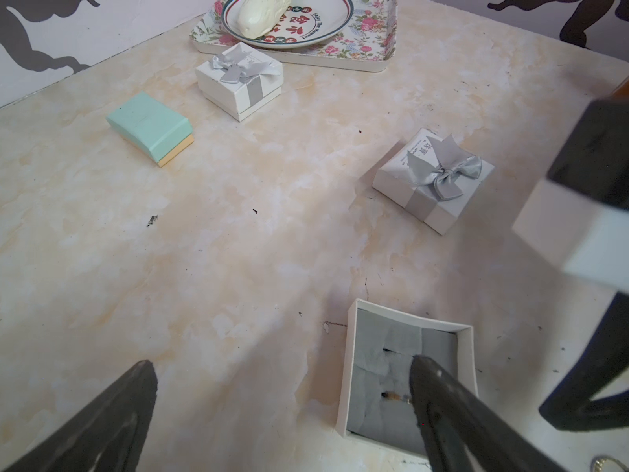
Hey, is the white ribboned box at column 238, row 99 within 10 cm of your fingertips right now?
No.
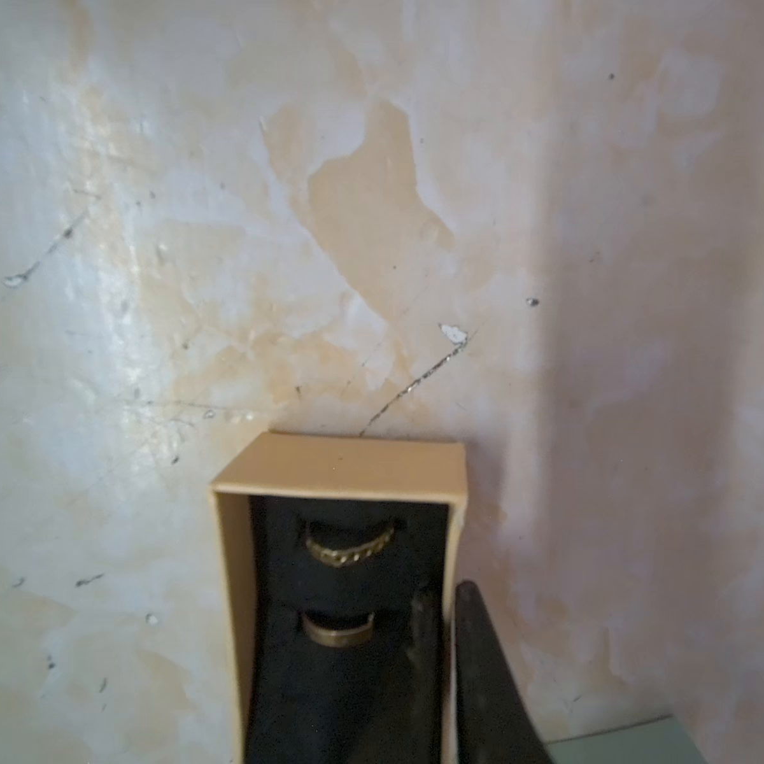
Hey, is the tan box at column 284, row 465 within 2 cm of your fingertips right now?
No.
